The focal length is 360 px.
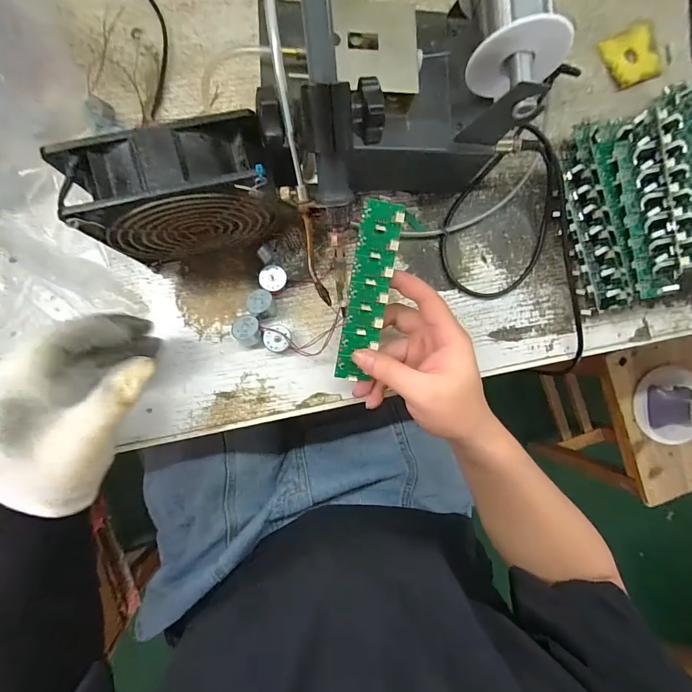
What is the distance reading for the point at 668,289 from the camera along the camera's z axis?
0.301m

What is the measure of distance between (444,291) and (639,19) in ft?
1.174

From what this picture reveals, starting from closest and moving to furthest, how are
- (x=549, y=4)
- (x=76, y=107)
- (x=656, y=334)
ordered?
(x=549, y=4) → (x=76, y=107) → (x=656, y=334)

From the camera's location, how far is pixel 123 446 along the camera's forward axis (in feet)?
0.975

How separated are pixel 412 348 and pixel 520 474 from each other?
15.2 centimetres

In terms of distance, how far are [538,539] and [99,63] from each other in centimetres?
57.9

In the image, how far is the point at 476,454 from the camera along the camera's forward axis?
0.297m

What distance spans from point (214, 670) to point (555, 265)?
45.9 cm

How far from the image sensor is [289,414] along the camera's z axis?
0.328 m

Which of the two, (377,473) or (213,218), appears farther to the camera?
(377,473)

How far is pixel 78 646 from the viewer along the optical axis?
0.298 m

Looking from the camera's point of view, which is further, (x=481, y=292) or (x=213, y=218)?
(x=481, y=292)

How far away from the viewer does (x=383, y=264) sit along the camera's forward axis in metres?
0.273

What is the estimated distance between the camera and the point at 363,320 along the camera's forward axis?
0.933ft

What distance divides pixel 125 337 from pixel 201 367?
82 millimetres

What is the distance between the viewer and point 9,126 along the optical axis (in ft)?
0.948

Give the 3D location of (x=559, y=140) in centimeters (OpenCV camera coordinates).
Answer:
(21.6, -20.7, 36.4)

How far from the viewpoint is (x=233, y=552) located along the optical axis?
0.374 m

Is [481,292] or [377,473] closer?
[481,292]

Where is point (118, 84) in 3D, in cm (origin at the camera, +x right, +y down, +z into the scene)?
(-19.8, -22.8, 31.7)

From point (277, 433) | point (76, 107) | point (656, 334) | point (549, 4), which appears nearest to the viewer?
point (549, 4)

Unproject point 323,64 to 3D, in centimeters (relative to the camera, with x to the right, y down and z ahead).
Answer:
(-1.1, -13.6, 17.4)

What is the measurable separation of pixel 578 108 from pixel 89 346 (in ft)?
1.599
